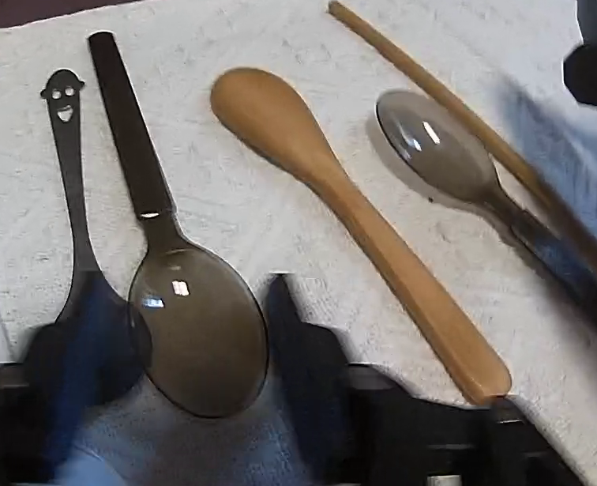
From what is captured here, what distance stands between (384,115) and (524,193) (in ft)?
0.19

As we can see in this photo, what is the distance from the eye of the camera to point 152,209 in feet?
0.46

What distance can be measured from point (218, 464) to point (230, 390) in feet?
0.06

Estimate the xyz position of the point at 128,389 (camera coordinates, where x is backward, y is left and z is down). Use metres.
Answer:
(-0.114, 0.041, 0.039)

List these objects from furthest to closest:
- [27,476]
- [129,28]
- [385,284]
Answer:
[129,28] → [385,284] → [27,476]

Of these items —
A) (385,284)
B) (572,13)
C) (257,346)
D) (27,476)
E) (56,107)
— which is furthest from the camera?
(572,13)

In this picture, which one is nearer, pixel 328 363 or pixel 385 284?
pixel 328 363

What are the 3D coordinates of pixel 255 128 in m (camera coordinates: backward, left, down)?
(-0.157, 0.014, -0.038)

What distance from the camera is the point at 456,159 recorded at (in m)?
0.15

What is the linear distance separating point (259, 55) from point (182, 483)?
157 mm

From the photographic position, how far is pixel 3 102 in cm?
16.0

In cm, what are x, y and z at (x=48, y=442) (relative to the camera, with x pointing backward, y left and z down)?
(-6.7, 3.8, 3.4)

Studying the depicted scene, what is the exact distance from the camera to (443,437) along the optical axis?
75 millimetres

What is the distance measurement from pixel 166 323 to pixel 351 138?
9.0 cm

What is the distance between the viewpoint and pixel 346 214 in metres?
0.15

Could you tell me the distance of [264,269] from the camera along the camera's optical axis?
0.14 m

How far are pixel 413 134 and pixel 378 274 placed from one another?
4.9 cm

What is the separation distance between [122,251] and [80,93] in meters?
0.07

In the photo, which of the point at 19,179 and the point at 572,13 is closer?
the point at 19,179

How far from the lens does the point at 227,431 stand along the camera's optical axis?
0.11 metres

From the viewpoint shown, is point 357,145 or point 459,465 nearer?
point 459,465

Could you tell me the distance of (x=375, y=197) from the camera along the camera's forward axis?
155 mm

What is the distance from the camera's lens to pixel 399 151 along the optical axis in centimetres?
15.7
